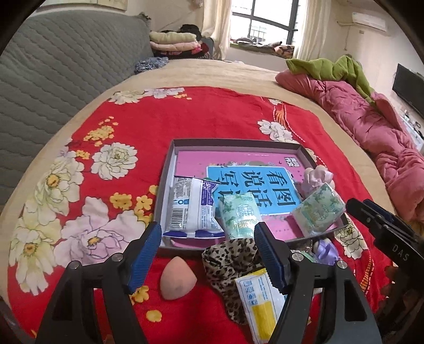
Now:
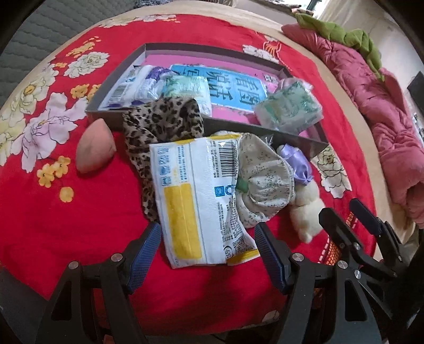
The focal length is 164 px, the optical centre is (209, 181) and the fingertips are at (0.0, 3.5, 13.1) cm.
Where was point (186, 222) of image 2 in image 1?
[269, 321]
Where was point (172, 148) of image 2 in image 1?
[254, 280]
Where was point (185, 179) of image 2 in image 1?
[266, 299]
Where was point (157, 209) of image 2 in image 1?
[246, 317]
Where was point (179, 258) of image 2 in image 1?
[262, 339]
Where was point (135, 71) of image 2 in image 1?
[183, 189]
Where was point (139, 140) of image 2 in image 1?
[224, 275]
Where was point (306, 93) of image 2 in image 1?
[333, 195]
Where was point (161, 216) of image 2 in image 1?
[250, 321]
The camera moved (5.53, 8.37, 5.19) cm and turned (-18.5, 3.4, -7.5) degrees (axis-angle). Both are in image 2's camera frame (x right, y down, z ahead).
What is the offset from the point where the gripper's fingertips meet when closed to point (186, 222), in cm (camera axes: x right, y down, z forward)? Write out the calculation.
Match in image 1: (269, 321)
Lens distortion: too large to triangulate
Depth by eye ≈ 11.5 cm
Right of the camera = (x - centre x) * depth / focal length = (186 - 209) * 11.5 / 164 = -1.6 cm
Down from the camera = (y - centre y) * depth / focal length = (222 - 181) * 11.5 / 164 = 2.9 cm
Offset = (right, down, depth) - fingertips = (-1.6, 2.9, 11.5) - (0.0, 3.5, 13.1) = (-1.6, -0.6, -1.6) cm
Is that point where the fingertips would close? yes
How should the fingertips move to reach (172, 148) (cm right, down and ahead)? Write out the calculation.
Match in image 1: (254, 280)
Lens distortion: too large to triangulate
Depth by eye ≈ 12.2 cm
Right of the camera = (x - centre x) * depth / focal length = (172 - 209) * 12.2 / 164 = -2.8 cm
Down from the camera = (y - centre y) * depth / focal length = (148 - 181) * 12.2 / 164 = -2.5 cm
Offset = (right, down, depth) - fingertips = (-2.8, -2.5, 12.2) - (0.0, 3.5, 13.1) = (-2.8, -6.0, -0.9) cm
Is that point where the fingertips would close? no
